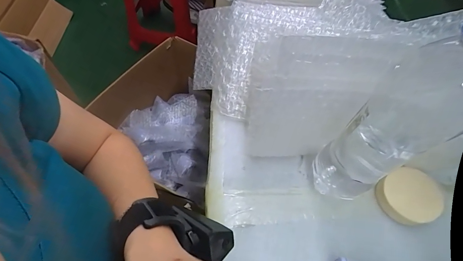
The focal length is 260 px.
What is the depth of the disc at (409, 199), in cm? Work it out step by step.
Endpoints: (374, 194), (443, 194)
Actual size: about 7.9 cm
Size in the image = 443 - 374 = 69 px
Distance = focal length * actual size / size in the image = 260 * 7.9 / 69 = 29.8 cm
